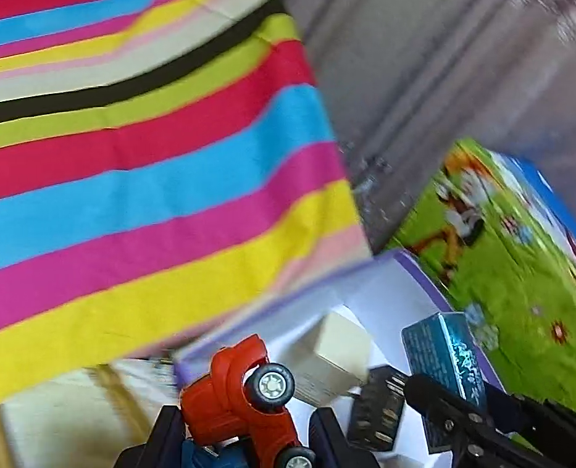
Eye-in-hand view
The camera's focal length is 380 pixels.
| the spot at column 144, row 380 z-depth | 184 millimeters |
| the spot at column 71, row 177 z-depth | 269 millimeters |
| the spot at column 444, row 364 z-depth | 168 millimeters |
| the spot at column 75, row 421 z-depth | 128 millimeters |
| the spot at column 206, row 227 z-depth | 296 millimeters |
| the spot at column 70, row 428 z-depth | 123 millimeters |
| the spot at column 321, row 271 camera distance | 323 millimeters |
